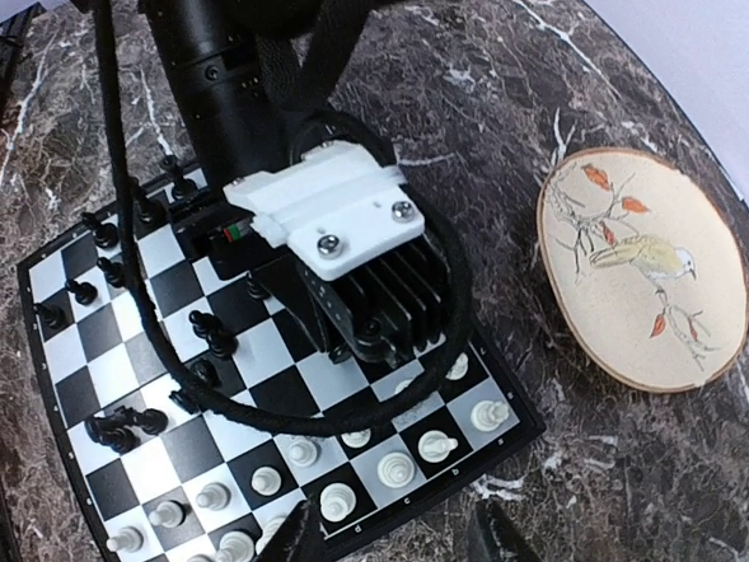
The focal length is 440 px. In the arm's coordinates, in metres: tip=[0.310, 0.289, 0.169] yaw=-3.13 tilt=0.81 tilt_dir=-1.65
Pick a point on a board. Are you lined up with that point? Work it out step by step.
Board: at (97, 363)
Going straight down, the gripper lands at: (372, 484)
Error right in the image ≈ -0.177 m
Error up in the image ≈ 0.060 m
Image right, in the arm's axes = (cos(yaw), sin(yaw)) = (cos(-3.13), sin(-3.13)) = (-1.000, -0.012)
Image up, in the arm's axes = (-sin(yaw), cos(yaw)) = (0.012, -1.000)
Move = error right × image right + error up × image up = -0.177 × (-1.000, -0.012) + 0.060 × (0.012, -1.000) = (0.178, -0.058) m
Goal = tip + move = (0.310, 0.289) + (0.178, -0.058) = (0.488, 0.231) m
Length of the move = √(0.178² + (-0.058)²) = 0.187 m
Lined up (within 0.02 m)? 0.187 ≥ 0.02, so no
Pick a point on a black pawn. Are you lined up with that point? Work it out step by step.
Black pawn: at (106, 234)
Going straight down, the gripper lands at: (372, 484)
Error right in the image ≈ -0.186 m
Error up in the image ≈ 0.147 m
Image right, in the arm's axes = (cos(yaw), sin(yaw)) = (cos(-3.13), sin(-3.13)) = (-1.000, -0.012)
Image up, in the arm's axes = (-sin(yaw), cos(yaw)) = (0.012, -1.000)
Move = error right × image right + error up × image up = -0.186 × (-1.000, -0.012) + 0.147 × (0.012, -1.000) = (0.188, -0.145) m
Goal = tip + move = (0.310, 0.289) + (0.188, -0.145) = (0.498, 0.144) m
Length of the move = √(0.188² + (-0.145)²) = 0.237 m
Lined up (within 0.02 m)? 0.237 ≥ 0.02, so no
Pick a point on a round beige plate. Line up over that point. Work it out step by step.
Round beige plate: at (642, 254)
Going straight down, the gripper lands at: (372, 484)
Error right in the image ≈ 0.203 m
Error up in the image ≈ 0.152 m
Image right, in the arm's axes = (cos(yaw), sin(yaw)) = (cos(-3.13), sin(-3.13)) = (-1.000, -0.012)
Image up, in the arm's axes = (-sin(yaw), cos(yaw)) = (0.012, -1.000)
Move = error right × image right + error up × image up = 0.203 × (-1.000, -0.012) + 0.152 × (0.012, -1.000) = (-0.201, -0.154) m
Goal = tip + move = (0.310, 0.289) + (-0.201, -0.154) = (0.109, 0.135) m
Length of the move = √((-0.201)² + (-0.154)²) = 0.253 m
Already lined up (within 0.02 m)? 0.253 ≥ 0.02, so no
